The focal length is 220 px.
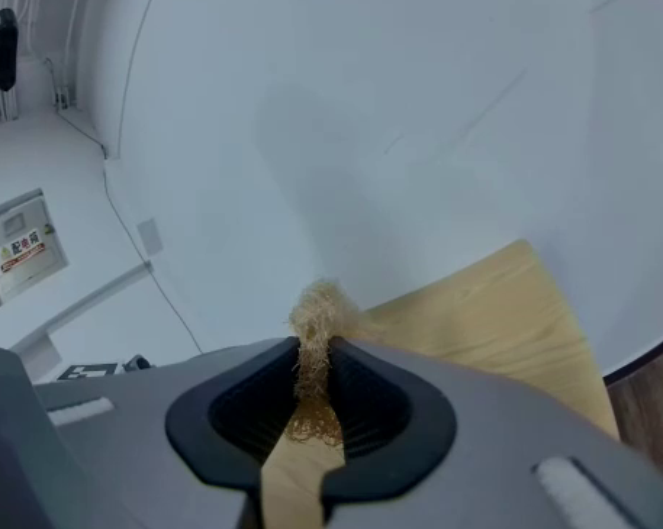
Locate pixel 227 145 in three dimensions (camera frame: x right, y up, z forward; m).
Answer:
(-0.298, 0.335, 0.524)

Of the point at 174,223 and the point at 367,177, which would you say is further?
the point at 174,223

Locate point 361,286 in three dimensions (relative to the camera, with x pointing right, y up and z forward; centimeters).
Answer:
(8.1, -5.8, 58.2)

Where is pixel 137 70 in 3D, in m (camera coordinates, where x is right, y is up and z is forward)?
(-0.816, 0.792, 0.491)

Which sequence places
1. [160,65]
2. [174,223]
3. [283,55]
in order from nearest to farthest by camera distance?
[283,55] < [160,65] < [174,223]

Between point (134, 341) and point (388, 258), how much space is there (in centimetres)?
121.9

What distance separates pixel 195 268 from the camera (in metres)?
0.951

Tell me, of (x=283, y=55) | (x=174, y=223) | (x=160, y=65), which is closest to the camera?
(x=283, y=55)

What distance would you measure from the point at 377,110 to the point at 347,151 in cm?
10.2

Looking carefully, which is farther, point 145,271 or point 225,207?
point 145,271

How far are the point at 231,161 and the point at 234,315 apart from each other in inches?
28.24

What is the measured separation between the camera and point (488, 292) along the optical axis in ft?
1.157

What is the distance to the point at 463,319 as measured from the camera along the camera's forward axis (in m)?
0.361

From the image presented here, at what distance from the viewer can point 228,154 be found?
0.537m

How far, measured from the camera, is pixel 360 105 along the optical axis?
1.160 ft

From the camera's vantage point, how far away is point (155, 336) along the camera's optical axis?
916mm

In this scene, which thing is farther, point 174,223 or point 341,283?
point 174,223

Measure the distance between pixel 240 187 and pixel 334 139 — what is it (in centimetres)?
32.8

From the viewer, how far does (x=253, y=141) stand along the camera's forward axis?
1.594 ft

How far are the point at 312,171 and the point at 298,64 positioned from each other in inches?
9.58

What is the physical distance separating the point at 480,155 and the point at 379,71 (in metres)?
0.240

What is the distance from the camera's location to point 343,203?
483mm

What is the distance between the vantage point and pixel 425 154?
36.0 centimetres
